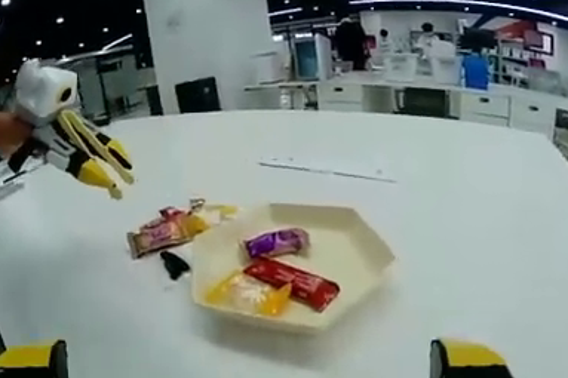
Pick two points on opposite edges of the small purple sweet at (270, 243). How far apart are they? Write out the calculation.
Real size ≈ 7.4 cm
Opposite edges: (243, 248), (307, 238)
Size in the image = sqrt((307 - 243)^2 + (248 - 238)^2) = 65 px
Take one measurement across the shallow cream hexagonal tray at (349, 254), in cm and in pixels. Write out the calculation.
Real size ≈ 19.9 cm
Opposite edges: (193, 262), (383, 273)
Size in the image = sqrt((383 - 193)^2 + (273 - 262)^2) = 190 px
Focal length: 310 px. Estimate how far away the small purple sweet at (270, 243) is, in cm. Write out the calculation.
Distance from the camera = focal length * real size / size in the image = 310 * 7.4 / 65 = 35.3 cm
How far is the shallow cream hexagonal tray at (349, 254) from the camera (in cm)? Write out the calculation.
Distance from the camera = focal length * real size / size in the image = 310 * 19.9 / 190 = 32.5 cm
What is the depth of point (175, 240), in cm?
41.2
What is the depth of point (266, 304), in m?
0.267
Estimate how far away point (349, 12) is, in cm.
525.2
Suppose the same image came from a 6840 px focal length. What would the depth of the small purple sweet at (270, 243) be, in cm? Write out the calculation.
Distance from the camera = focal length * real size / size in the image = 6840 * 7.4 / 65 = 778.7 cm
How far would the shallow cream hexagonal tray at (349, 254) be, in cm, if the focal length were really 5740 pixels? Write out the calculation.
Distance from the camera = focal length * real size / size in the image = 5740 * 19.9 / 190 = 601.2 cm
